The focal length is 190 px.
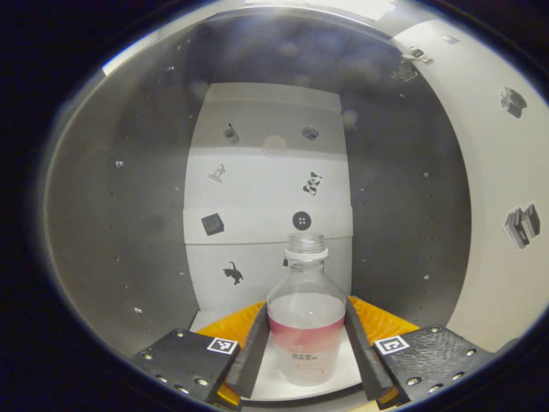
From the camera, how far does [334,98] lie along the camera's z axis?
0.425m

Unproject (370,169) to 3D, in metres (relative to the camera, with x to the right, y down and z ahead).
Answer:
(0.188, -0.085, 0.321)

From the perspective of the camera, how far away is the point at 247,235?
14.15 inches

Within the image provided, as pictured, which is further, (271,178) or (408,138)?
(271,178)

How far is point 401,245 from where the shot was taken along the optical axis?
237mm

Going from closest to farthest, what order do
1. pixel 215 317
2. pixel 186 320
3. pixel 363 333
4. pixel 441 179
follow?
pixel 363 333, pixel 441 179, pixel 186 320, pixel 215 317

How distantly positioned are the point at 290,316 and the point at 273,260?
26.8 centimetres

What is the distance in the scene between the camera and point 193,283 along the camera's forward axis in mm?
334

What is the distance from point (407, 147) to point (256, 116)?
333mm

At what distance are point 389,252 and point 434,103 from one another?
0.291m

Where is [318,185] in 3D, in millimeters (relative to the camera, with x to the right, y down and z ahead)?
(95, -51, 390)

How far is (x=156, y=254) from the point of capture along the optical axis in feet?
0.705

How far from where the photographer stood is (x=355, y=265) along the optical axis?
37.1cm

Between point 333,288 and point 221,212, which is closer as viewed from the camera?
point 333,288

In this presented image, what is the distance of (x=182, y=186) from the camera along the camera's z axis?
1.101 ft

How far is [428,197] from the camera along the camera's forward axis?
184 millimetres

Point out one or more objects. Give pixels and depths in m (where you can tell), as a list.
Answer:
- white shelf floor (342, 375)
- bottle (306, 320): 0.093 m
- cabinet (124, 217)

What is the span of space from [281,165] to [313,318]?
34.1 centimetres
